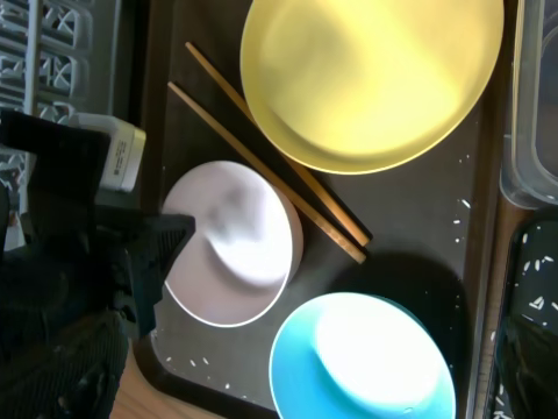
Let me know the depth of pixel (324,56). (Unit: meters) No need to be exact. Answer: 0.29
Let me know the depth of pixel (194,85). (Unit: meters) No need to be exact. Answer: 0.35
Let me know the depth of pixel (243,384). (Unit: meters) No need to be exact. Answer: 0.33
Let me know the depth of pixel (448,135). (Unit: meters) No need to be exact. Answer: 0.25
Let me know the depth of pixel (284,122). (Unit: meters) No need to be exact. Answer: 0.30
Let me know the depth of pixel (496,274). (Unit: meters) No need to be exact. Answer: 0.23
